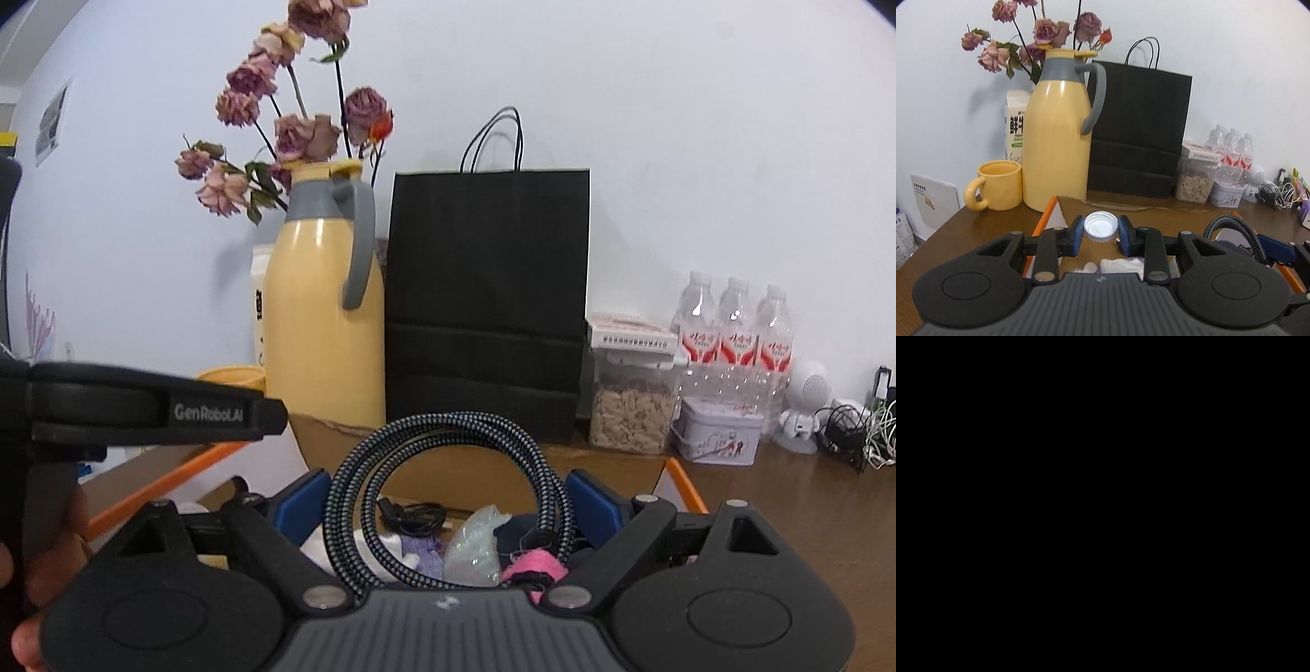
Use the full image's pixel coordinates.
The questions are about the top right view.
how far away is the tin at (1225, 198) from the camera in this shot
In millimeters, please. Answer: Depth: 473 millimeters.
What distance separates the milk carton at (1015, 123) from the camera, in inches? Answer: 15.7 inches.
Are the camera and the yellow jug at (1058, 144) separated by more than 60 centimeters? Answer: no
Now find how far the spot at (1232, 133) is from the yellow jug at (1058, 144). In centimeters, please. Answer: Close to 55.2 centimeters.
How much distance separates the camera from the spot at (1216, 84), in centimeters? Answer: The depth is 49.9 centimeters.
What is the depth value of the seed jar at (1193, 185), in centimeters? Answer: Roughly 47.6 centimeters.
